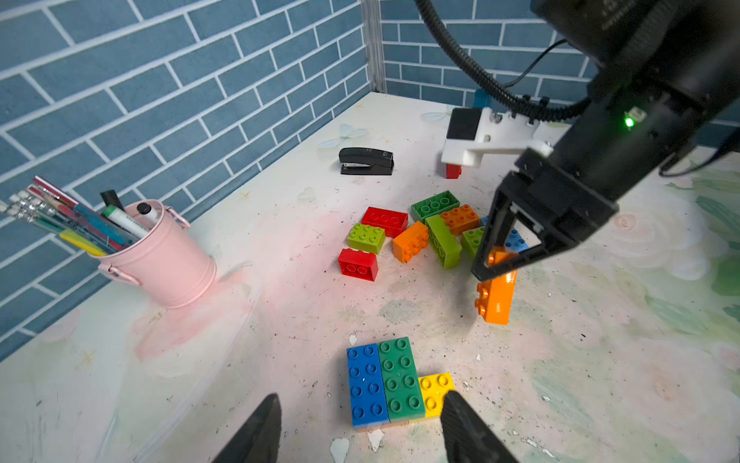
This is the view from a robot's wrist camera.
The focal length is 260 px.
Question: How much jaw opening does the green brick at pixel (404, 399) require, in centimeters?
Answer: 3.1 centimeters

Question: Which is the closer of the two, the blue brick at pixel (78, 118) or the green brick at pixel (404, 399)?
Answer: the green brick

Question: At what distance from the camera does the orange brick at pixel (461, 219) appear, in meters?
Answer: 0.362 meters

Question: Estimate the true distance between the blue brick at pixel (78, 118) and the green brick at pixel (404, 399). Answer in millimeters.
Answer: 539 millimeters

